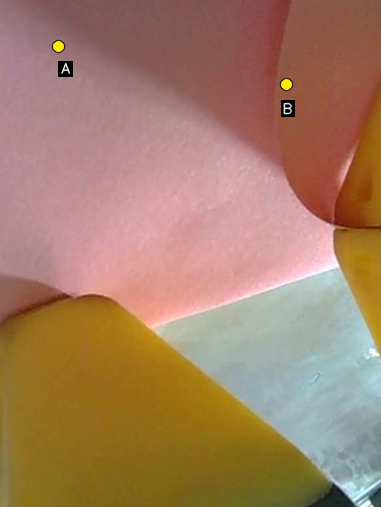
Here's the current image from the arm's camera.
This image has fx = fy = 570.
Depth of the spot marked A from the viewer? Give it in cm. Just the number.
6
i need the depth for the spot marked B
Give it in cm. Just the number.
8
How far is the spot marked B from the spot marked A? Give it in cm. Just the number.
3
